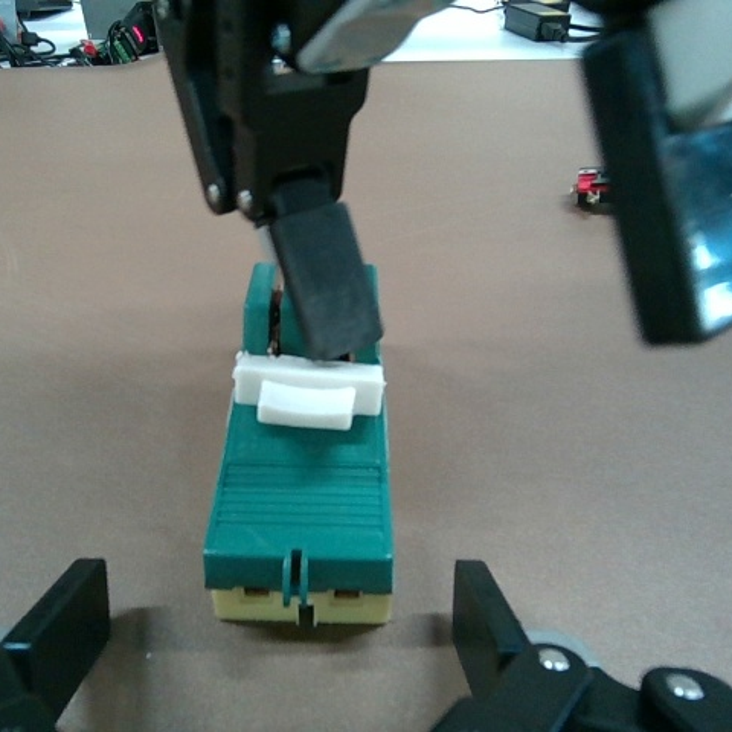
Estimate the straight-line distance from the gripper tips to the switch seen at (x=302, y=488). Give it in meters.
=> That's about 0.039 m.
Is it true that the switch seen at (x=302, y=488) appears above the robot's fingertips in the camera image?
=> Yes.
